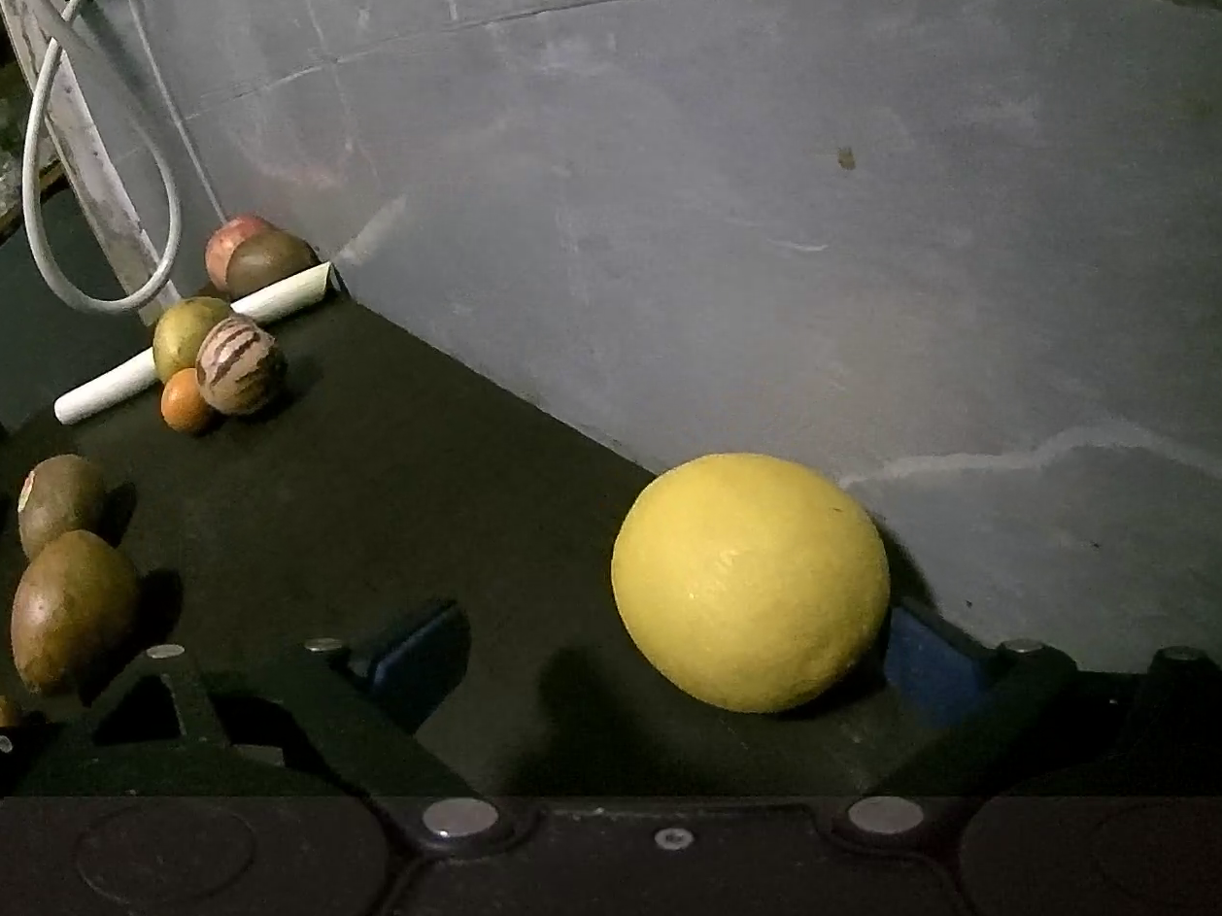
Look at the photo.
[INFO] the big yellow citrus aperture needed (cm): 5.9
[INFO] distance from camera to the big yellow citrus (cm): 13.9
